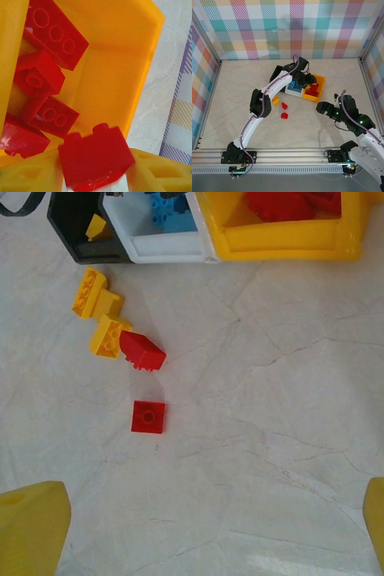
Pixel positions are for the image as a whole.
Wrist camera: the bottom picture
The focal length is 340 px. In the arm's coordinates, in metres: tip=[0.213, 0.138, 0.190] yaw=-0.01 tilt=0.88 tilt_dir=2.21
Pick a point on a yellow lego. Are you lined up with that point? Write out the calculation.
Yellow lego: pixel (96, 228)
Spot straight below the gripper: (368, 460)
Error right in the picture ≈ -0.279 m
Error up in the picture ≈ 0.271 m
Picture right, in the arm's axes = (cos(yaw), sin(yaw)) = (cos(-0.01), sin(-0.01)) = (1.000, -0.010)
Picture up, in the arm's axes = (-sin(yaw), cos(yaw)) = (0.010, 1.000)
Move = error right × picture right + error up × picture up = -0.279 × (1.000, -0.010) + 0.271 × (0.010, 1.000) = (-0.276, 0.274) m
Goal = tip + move = (0.213, 0.138) + (-0.276, 0.274) = (-0.063, 0.412) m
Length of the move = √((-0.276)² + 0.274²) = 0.389 m
Lined up (within 0.02 m)? 0.389 ≥ 0.02, so no
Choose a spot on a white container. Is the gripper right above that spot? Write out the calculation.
White container: pixel (157, 246)
Spot straight below the gripper: (368, 460)
Error right in the picture ≈ -0.166 m
Error up in the picture ≈ 0.202 m
Picture right, in the arm's axes = (cos(yaw), sin(yaw)) = (cos(-0.01), sin(-0.01)) = (1.000, -0.010)
Picture up, in the arm's axes = (-sin(yaw), cos(yaw)) = (0.010, 1.000)
Move = error right × picture right + error up × picture up = -0.166 × (1.000, -0.010) + 0.202 × (0.010, 1.000) = (-0.164, 0.204) m
Goal = tip + move = (0.213, 0.138) + (-0.164, 0.204) = (0.049, 0.342) m
Length of the move = √((-0.164)² + 0.204²) = 0.262 m
Lined up (within 0.02 m)? 0.262 ≥ 0.02, so no
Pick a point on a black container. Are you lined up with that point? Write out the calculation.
Black container: pixel (75, 219)
Spot straight below the gripper: (368, 460)
Error right in the picture ≈ -0.305 m
Error up in the picture ≈ 0.287 m
Picture right, in the arm's axes = (cos(yaw), sin(yaw)) = (cos(-0.01), sin(-0.01)) = (1.000, -0.010)
Picture up, in the arm's axes = (-sin(yaw), cos(yaw)) = (0.010, 1.000)
Move = error right × picture right + error up × picture up = -0.305 × (1.000, -0.010) + 0.287 × (0.010, 1.000) = (-0.302, 0.290) m
Goal = tip + move = (0.213, 0.138) + (-0.302, 0.290) = (-0.089, 0.428) m
Length of the move = √((-0.302)² + 0.290²) = 0.419 m
Lined up (within 0.02 m)? 0.419 ≥ 0.02, so no
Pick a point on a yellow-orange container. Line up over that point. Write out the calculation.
Yellow-orange container: pixel (284, 244)
Spot straight below the gripper: (368, 460)
Error right in the picture ≈ -0.036 m
Error up in the picture ≈ 0.158 m
Picture right, in the arm's axes = (cos(yaw), sin(yaw)) = (cos(-0.01), sin(-0.01)) = (1.000, -0.010)
Picture up, in the arm's axes = (-sin(yaw), cos(yaw)) = (0.010, 1.000)
Move = error right × picture right + error up × picture up = -0.036 × (1.000, -0.010) + 0.158 × (0.010, 1.000) = (-0.034, 0.158) m
Goal = tip + move = (0.213, 0.138) + (-0.034, 0.158) = (0.179, 0.296) m
Length of the move = √((-0.034)² + 0.158²) = 0.162 m
Already lined up (within 0.02 m)? 0.162 ≥ 0.02, so no
